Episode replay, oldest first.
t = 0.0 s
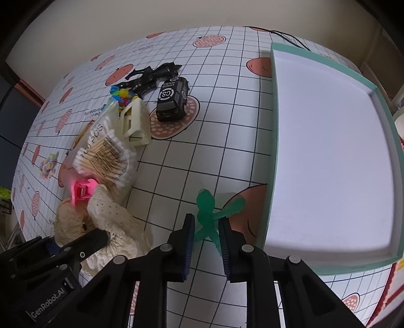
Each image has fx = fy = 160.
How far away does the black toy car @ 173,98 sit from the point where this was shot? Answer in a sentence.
From the viewpoint of this photo, the black toy car @ 173,98 is 14.4 cm away.
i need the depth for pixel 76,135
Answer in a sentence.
Measured from the camera, pixel 76,135 is 20.4 cm away.
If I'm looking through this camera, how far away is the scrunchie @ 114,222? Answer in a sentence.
Looking through the camera, the scrunchie @ 114,222 is about 9.7 cm away.
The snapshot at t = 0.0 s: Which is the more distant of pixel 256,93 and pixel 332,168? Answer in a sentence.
Of pixel 256,93 and pixel 332,168, the one farther from the camera is pixel 256,93.
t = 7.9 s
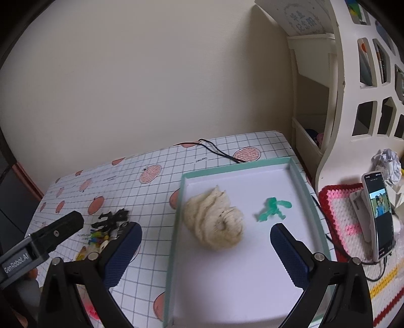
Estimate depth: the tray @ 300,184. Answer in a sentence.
The tray @ 300,184 has a depth from the camera of 24.6 cm.
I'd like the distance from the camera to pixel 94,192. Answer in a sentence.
The distance between the camera and pixel 94,192 comes out to 41.9 cm.
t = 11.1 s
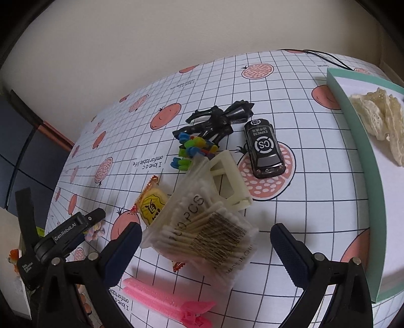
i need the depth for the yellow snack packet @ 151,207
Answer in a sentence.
The camera sees the yellow snack packet @ 151,207 at a depth of 15.4 cm.
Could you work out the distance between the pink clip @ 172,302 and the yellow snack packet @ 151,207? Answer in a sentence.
Measured in 3D, the distance from the pink clip @ 172,302 to the yellow snack packet @ 151,207 is 9.9 cm.
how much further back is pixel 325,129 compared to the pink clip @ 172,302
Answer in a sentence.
The depth of pixel 325,129 exceeds that of the pink clip @ 172,302 by 3.1 cm.
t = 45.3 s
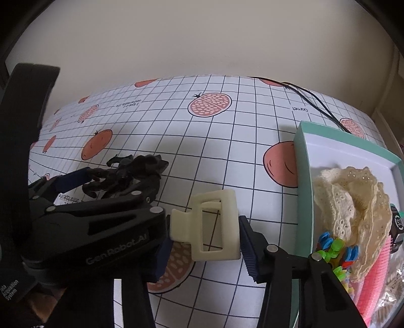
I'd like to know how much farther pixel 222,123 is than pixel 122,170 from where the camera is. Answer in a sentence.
Taking pixel 122,170 as the reference, pixel 222,123 is farther away by 5.6 cm.
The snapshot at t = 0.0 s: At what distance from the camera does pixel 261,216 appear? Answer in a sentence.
The distance between the lens and pixel 261,216 is 12.1 cm.
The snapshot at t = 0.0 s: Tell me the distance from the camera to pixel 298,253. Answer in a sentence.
Pixel 298,253 is at a depth of 10.7 cm.
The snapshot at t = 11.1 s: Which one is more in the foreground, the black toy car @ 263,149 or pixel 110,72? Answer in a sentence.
Of the black toy car @ 263,149 and pixel 110,72, nearest the camera position is the black toy car @ 263,149.
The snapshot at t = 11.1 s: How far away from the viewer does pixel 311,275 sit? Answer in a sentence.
Pixel 311,275 lies at roughly 5.1 cm from the camera.
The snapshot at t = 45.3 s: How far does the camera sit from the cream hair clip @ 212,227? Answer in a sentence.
Measured from the camera, the cream hair clip @ 212,227 is 12.8 cm away.
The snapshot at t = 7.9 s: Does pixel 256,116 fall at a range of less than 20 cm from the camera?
no
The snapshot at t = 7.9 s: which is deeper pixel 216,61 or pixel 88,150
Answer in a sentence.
Between pixel 216,61 and pixel 88,150, the one lying at greater depth is pixel 88,150.
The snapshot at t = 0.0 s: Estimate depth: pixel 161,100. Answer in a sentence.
Along the camera's viewing axis, pixel 161,100 is 14.4 cm out.
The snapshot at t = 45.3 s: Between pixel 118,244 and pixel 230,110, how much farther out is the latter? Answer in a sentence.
Subtracting the depth of pixel 118,244 from that of pixel 230,110 gives 14.7 cm.
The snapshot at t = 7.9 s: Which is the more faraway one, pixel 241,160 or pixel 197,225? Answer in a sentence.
Between pixel 197,225 and pixel 241,160, the one that lies farther from the camera is pixel 241,160.
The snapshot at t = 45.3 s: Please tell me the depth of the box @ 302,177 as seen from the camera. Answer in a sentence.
Relative to the camera, the box @ 302,177 sits at a depth of 12.3 cm.
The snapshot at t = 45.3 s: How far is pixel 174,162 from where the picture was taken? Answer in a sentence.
Measured from the camera, pixel 174,162 is 16.8 cm away.
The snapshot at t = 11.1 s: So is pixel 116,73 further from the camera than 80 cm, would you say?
no
